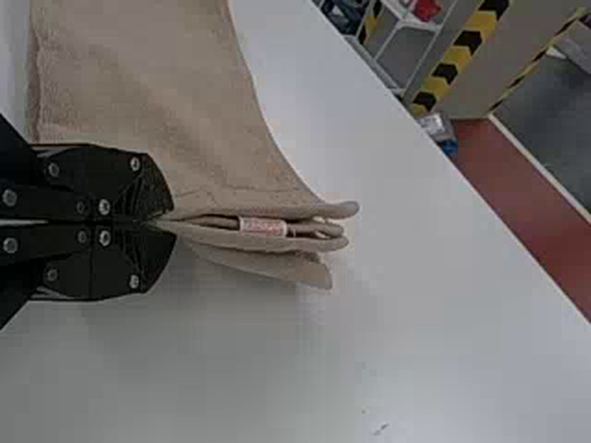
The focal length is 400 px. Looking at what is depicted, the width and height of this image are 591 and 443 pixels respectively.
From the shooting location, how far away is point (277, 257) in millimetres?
258

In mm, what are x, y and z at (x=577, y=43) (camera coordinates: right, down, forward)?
(4147, -2628, 5703)

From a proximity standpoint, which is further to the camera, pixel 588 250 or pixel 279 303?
pixel 588 250

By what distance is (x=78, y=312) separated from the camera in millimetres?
215

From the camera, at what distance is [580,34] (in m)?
5.65

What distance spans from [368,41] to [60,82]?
2.54 metres

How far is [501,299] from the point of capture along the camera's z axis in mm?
350

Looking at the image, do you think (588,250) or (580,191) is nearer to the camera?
(588,250)

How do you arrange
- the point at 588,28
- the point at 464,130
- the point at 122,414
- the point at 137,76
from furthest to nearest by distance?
the point at 588,28, the point at 464,130, the point at 137,76, the point at 122,414

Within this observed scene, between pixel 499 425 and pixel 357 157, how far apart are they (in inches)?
10.03

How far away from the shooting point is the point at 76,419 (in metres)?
0.19

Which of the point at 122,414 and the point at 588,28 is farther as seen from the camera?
the point at 588,28

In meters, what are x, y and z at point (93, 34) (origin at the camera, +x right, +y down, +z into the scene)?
(-0.173, -0.161, 0.346)

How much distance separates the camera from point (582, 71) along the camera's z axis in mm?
5231

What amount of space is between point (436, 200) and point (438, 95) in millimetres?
2086

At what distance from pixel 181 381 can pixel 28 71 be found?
0.857ft

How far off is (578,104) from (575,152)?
4.556ft

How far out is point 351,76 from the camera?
1.663 feet

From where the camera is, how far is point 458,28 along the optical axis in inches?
78.94

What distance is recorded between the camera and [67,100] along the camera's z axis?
295 millimetres

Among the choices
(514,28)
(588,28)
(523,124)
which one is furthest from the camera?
(588,28)

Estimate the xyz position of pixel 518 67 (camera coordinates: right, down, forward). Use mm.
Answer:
(1377, -955, 2415)

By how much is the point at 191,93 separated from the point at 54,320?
21.8 cm
